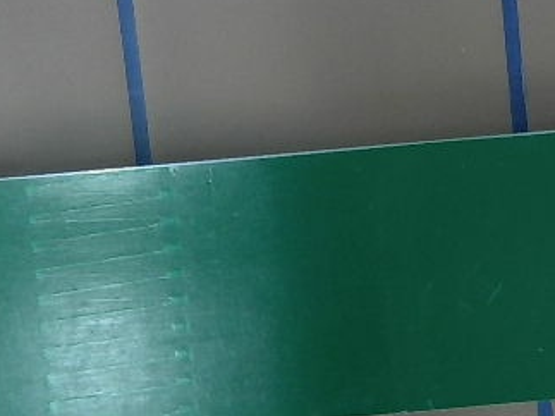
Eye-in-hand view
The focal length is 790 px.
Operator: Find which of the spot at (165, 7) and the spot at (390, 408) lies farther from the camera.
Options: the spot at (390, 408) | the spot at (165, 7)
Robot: the spot at (165, 7)
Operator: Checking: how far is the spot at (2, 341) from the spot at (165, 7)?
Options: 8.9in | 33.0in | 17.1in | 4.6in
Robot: 8.9in
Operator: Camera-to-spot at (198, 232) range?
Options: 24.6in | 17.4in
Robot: 17.4in
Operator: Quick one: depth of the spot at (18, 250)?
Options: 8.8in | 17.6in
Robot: 17.6in
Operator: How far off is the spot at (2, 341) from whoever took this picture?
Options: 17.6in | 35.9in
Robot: 17.6in
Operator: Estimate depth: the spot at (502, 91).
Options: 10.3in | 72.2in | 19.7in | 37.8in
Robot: 19.7in
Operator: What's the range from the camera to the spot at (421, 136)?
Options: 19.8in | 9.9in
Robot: 19.8in
